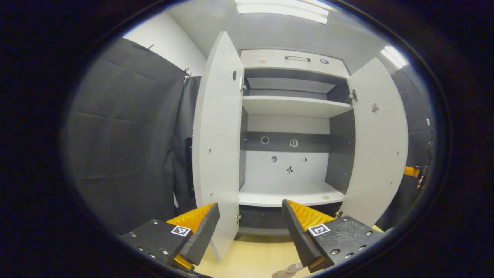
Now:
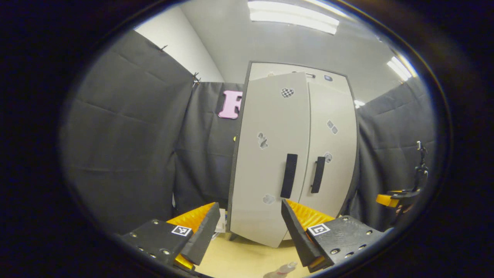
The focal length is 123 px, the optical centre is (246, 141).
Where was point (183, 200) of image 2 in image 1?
[185, 200]
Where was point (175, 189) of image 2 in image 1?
[175, 189]
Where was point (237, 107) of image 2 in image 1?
hidden
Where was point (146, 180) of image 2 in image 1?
[145, 183]
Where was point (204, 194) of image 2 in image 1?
hidden
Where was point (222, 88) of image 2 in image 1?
hidden
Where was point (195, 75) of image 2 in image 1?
[185, 70]
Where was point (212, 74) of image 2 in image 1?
[202, 68]
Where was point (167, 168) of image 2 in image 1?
[165, 168]
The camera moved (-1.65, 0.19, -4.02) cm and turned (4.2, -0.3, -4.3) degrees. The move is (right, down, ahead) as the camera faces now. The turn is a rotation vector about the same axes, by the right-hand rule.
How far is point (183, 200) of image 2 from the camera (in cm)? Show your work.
Match in image 1: (185, 200)
Lens distortion: too large to triangulate
Depth by eye ≈ 87.5 cm
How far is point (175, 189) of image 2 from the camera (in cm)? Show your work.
Match in image 1: (175, 189)
Lens distortion: too large to triangulate
Depth by eye ≈ 88.7 cm
